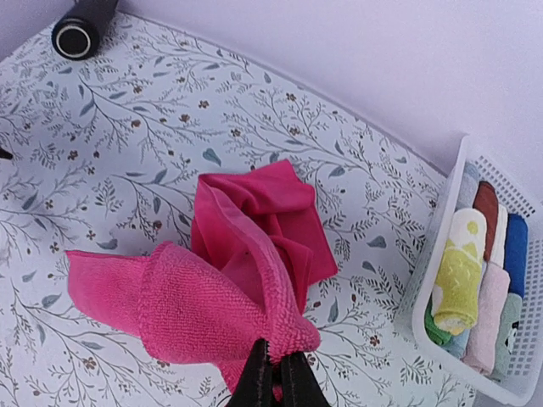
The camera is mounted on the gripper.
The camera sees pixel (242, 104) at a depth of 43.6 centimetres.
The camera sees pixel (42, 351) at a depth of 23.0 centimetres.
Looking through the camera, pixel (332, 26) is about 38.4 centimetres away.
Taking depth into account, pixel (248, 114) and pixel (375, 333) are 36.0 centimetres apart.
